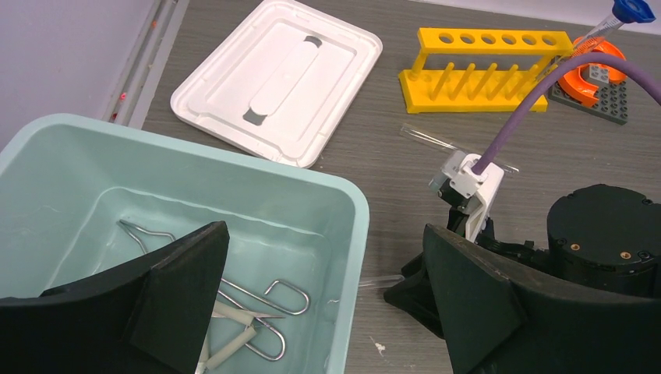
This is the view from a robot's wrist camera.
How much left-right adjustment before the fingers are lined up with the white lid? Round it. left by 0.09 m
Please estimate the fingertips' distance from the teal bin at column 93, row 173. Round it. 0.29 m
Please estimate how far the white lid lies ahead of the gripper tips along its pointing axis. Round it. 0.34 m
